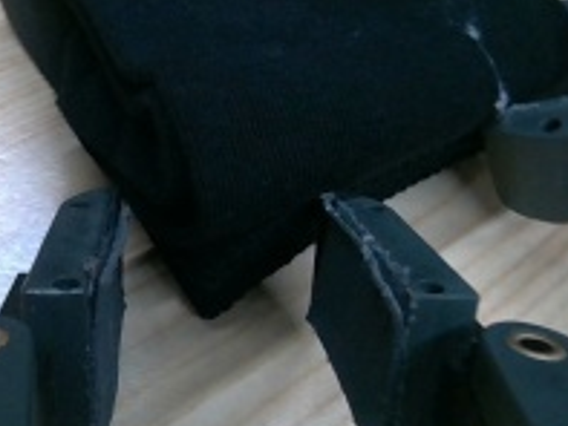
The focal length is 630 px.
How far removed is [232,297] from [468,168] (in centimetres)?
6.8

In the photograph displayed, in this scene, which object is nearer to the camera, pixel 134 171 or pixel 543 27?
pixel 134 171

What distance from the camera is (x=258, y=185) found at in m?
0.096

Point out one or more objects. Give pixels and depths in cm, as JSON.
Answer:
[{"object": "cloth", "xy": [269, 47], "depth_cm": 10.0}]

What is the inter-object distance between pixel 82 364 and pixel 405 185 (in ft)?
0.277

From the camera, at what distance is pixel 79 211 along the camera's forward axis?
3.33 inches

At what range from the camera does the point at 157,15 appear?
0.095 m

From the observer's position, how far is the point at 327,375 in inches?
4.49

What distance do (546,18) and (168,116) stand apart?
72mm

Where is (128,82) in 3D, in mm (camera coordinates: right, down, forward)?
(-23, -20, 91)

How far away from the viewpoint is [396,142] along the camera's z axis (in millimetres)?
107

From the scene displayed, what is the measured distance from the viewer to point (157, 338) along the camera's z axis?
0.107 metres

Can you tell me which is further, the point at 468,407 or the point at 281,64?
the point at 281,64

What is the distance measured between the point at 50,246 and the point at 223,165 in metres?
0.029

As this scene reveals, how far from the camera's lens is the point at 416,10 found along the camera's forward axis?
0.366 ft

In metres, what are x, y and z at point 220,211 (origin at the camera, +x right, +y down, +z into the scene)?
(-0.010, 0.000, 0.094)

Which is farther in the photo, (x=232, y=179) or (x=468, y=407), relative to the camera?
(x=232, y=179)

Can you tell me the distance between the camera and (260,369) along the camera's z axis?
0.362ft
